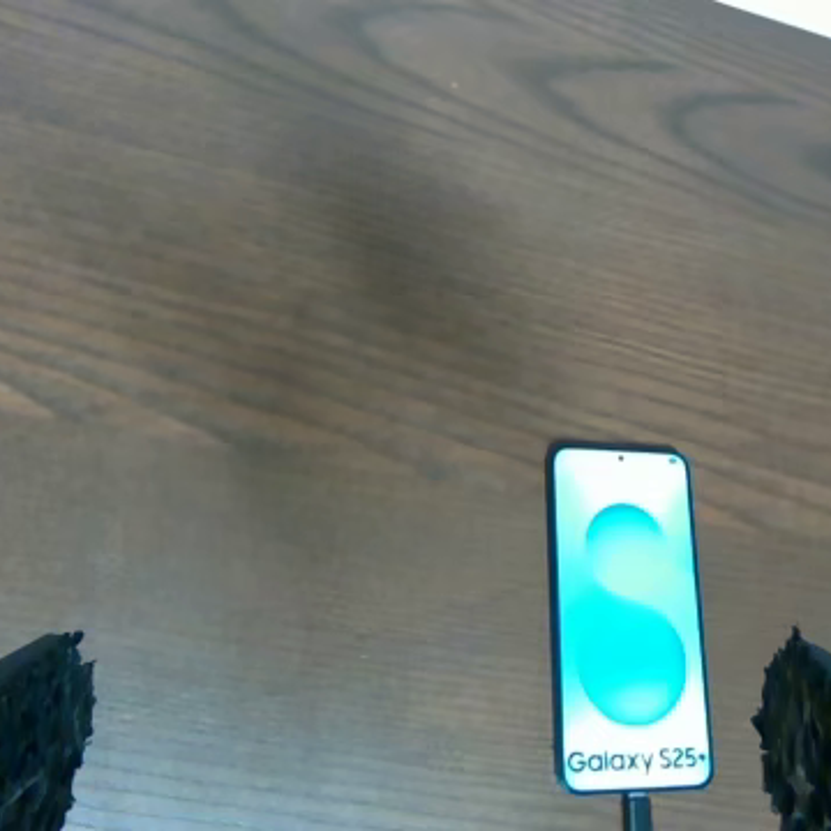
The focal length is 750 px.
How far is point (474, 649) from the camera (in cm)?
34.0
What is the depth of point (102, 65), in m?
0.374
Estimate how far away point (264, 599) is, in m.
0.324
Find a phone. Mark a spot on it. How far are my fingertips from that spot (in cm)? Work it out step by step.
Where the fingertips would meet: pixel (425, 681), depth ≈ 9.5 cm
Phone: pixel (629, 679), depth ≈ 34.6 cm
Forward = object depth − fingertip depth = 34.6 − 9.5 = 25.1 cm
Right of the fingertips ≈ 9.1 cm
Down from the fingertips ≈ 8.8 cm
Distance = √(forward² + right² + down²) = √(25.1² + 9.1² + 8.8²) = 28.1 cm
